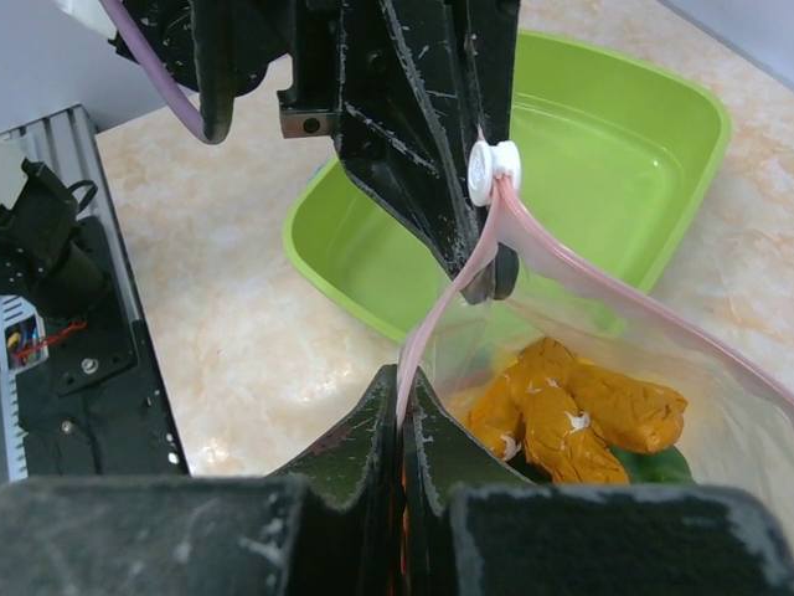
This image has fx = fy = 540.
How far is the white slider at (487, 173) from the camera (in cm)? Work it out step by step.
Real size ≈ 1.3 cm
Opposite edges: (468, 173), (520, 173)
Apparent size = 520 − 468 = 52 px
Depth = focal length × real size ÷ apparent size = 540 × 1.3 ÷ 52 = 13.5 cm
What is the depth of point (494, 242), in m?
0.14
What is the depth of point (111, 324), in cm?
49.0
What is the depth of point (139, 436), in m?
0.44
